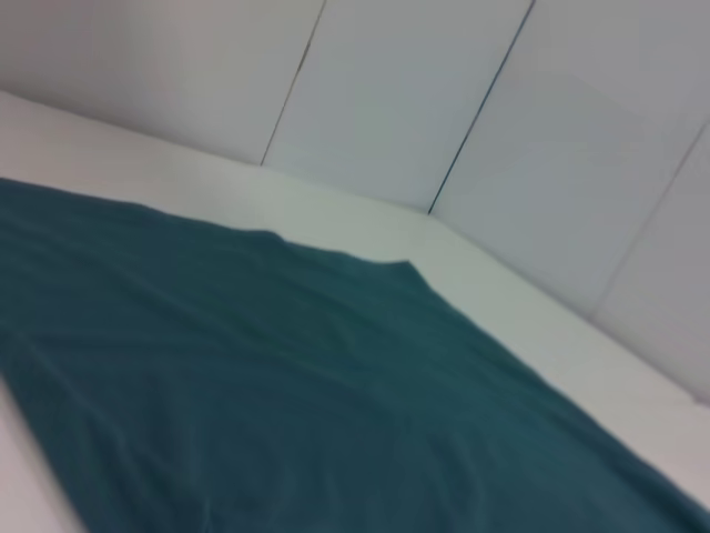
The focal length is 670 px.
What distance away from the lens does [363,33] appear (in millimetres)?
1040

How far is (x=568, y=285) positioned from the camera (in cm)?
107.1

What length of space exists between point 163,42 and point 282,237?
0.337 m

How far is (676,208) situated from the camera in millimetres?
961

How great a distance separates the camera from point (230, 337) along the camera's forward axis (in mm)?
486

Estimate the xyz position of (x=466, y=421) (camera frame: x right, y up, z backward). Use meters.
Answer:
(0.091, -0.115, -0.518)

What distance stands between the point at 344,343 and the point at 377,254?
322 mm

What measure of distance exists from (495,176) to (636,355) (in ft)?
1.321

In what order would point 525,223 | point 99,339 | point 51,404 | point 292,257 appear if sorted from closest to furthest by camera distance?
1. point 51,404
2. point 99,339
3. point 292,257
4. point 525,223

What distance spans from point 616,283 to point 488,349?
0.413m

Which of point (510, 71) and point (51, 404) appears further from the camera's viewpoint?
point (510, 71)

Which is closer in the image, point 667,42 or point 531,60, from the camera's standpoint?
point 667,42

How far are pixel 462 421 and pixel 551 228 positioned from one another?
2.196 ft

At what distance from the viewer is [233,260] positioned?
2.052 ft

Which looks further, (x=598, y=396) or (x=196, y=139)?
(x=196, y=139)

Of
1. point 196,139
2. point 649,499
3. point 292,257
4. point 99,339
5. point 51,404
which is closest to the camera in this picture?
point 51,404

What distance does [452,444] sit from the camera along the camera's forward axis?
474 mm

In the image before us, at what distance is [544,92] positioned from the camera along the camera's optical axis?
1156mm

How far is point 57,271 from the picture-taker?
46.8 centimetres

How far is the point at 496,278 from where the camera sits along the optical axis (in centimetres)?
103.9

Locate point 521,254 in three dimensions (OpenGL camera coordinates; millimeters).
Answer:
(294, 27, -1144)

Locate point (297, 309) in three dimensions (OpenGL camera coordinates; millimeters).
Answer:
(-44, -33, -586)

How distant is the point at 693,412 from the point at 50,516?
0.764 metres
